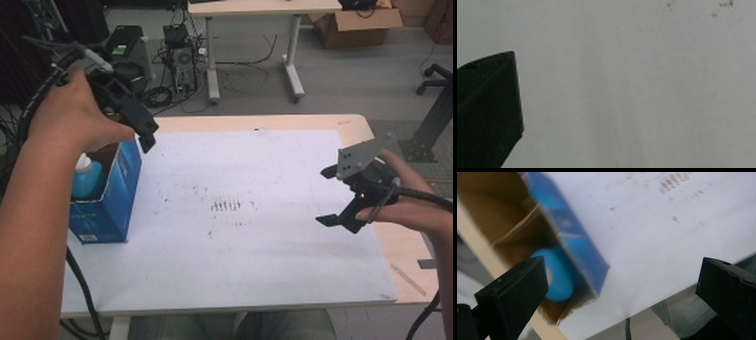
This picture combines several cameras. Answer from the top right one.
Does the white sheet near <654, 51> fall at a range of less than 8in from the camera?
no
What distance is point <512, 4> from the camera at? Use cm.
30.3cm
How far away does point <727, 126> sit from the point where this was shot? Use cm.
27.8cm
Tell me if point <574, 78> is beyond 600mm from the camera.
no
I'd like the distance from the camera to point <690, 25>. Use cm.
30.0cm
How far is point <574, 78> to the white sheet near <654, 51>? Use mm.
67mm
